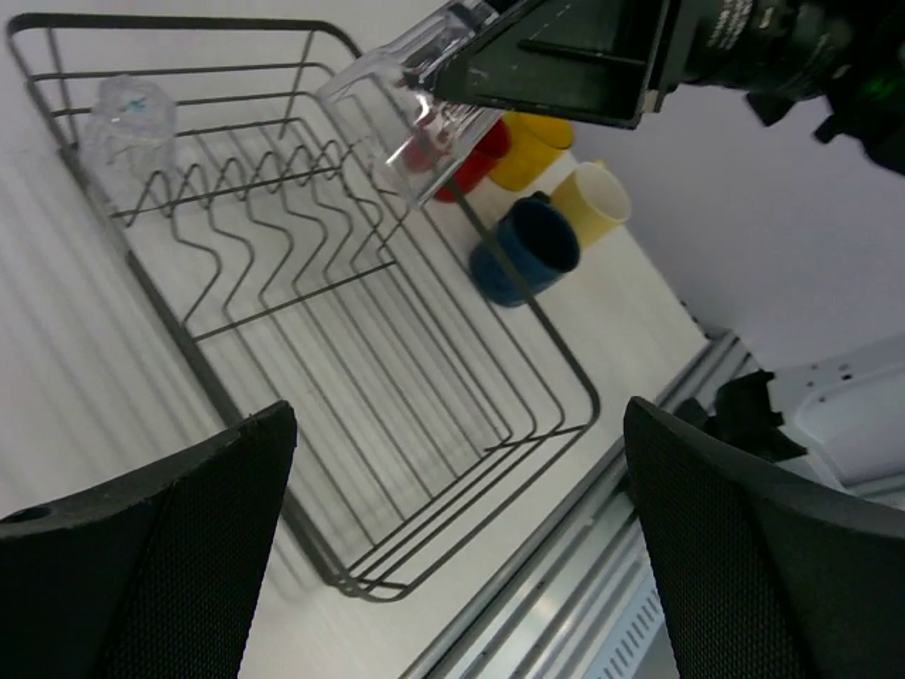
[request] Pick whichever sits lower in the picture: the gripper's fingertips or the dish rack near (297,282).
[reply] The gripper's fingertips
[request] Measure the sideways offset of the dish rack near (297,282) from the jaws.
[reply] 136 mm to the left
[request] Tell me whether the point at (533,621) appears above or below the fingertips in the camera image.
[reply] Below
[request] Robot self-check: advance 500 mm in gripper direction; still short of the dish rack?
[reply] No
